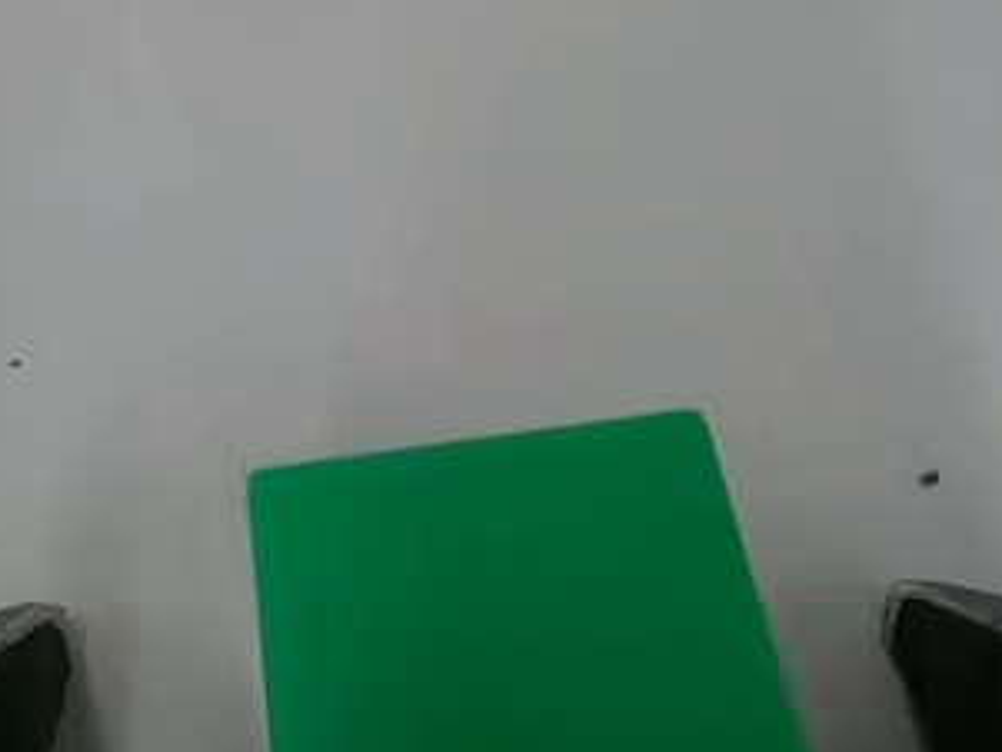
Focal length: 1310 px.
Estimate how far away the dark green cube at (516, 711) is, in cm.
7.4
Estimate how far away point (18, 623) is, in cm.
9.4
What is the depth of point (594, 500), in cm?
8.0
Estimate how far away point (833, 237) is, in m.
0.116
